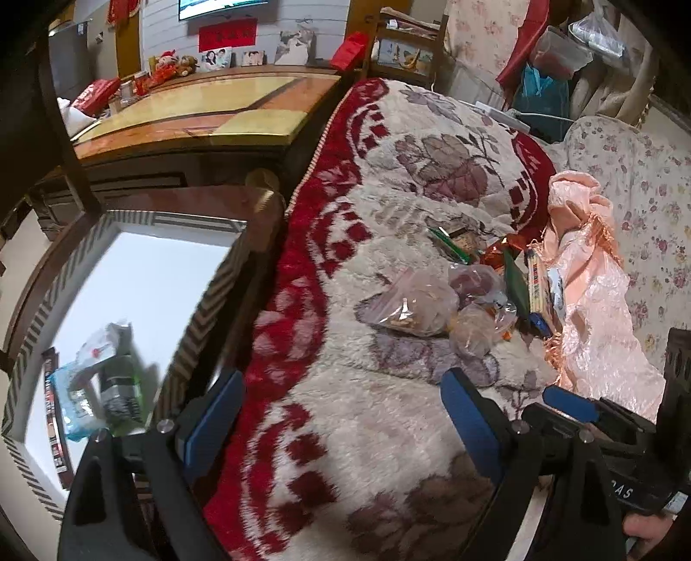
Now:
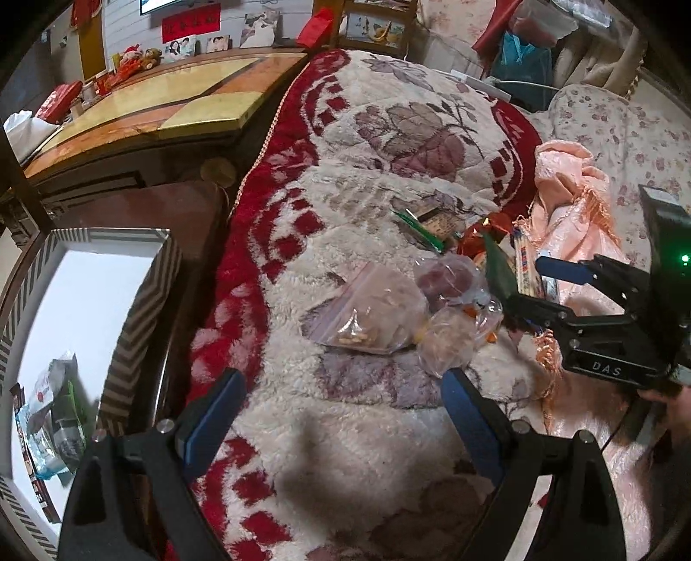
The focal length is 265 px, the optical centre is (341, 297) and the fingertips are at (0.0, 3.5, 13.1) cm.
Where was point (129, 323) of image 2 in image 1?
[208, 293]
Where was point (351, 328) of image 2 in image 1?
[401, 312]
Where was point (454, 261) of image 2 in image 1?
[480, 268]
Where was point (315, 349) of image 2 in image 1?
[369, 330]
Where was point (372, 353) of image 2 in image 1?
[415, 334]
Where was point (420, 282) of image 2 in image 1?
[452, 283]
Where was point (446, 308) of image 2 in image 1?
[472, 304]
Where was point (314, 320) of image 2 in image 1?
[366, 309]
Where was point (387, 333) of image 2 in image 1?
[428, 319]
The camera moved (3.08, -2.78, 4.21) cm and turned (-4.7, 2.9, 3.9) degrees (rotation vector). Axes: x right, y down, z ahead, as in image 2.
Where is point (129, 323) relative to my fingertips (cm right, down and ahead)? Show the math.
Match in image 1: (208, 293)
Lens distortion: too large to triangulate
Depth ≈ 13.3 cm
Right of the camera ≈ -14.0 cm
Down from the camera ≈ 1.7 cm
Offset = (right, down, depth) - fingertips = (-14.0, 1.7, 13.3) - (0.0, 3.5, 13.1) = (-14.0, -1.8, 0.2) cm
Between the fingers? no
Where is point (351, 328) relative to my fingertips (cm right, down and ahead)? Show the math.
Match in image 1: (401, 312)
Lens distortion: small
Corrected for the turn = (401, 312) rotated by (4.7, -2.9, -3.9) degrees = (387, 287)
Parallax in y = 287 - 328 = -41 px
Pixels from centre = 287 - 297 = -10 px
Depth = (focal length · move down - pixels from centre · move ahead) / parallax = (265 · (-2.78) - (-10) · 4.21) / (-41) = (-736.7 - (-42.1)) / (-41) = -694.6 / (-41) = 16.9 cm
Right of the camera = (x - centre x) · depth / focal length = (351 - 341) · 16.9 / 265 = 0.6 cm
Down from the camera = (y - centre y) · depth / focal length = (328 - 297) · 16.9 / 265 = 2.0 cm
Offset = (right, down, depth) - fingertips = (0.6, 2.0, 16.9) - (0.0, 3.5, 13.1) = (0.6, -1.5, 3.8) cm
Between the fingers? no
